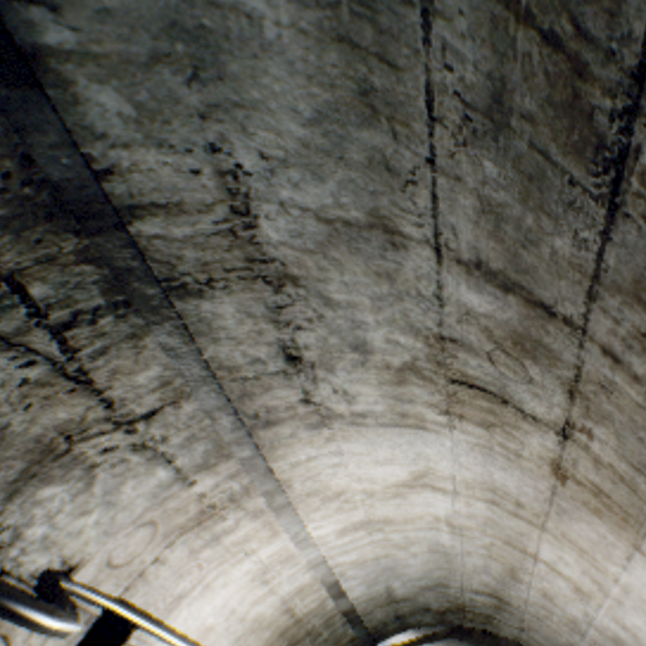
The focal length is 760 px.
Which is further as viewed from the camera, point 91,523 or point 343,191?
point 91,523

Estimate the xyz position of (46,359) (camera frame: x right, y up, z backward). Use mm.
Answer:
(-379, -61, -1207)

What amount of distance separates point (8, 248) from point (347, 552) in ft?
5.34

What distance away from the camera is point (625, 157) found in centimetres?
98

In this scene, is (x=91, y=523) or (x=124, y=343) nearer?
(x=124, y=343)

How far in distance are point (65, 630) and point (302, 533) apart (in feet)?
3.44

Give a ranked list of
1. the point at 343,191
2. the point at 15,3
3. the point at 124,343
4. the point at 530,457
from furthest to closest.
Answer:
1. the point at 530,457
2. the point at 124,343
3. the point at 343,191
4. the point at 15,3

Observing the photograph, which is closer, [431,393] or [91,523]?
[91,523]

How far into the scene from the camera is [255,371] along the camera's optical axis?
4.87 ft

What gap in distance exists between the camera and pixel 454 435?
1836 mm

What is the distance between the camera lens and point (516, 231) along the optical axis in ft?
3.89

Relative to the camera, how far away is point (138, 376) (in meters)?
1.34

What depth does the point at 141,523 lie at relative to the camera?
5.30 ft

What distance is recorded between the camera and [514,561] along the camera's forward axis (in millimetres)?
2564

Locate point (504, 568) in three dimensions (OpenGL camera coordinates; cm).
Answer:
(67, -91, -267)

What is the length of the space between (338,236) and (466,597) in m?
2.36

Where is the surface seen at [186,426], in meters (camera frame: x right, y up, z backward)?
(-0.24, -0.20, -1.51)

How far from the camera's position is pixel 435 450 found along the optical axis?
6.30ft

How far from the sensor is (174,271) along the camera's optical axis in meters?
1.22

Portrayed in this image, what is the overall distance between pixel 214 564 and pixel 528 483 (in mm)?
825

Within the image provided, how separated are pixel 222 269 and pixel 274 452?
2.01 feet

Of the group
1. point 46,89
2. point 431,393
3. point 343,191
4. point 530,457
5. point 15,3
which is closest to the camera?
point 15,3

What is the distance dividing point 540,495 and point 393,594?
3.84ft
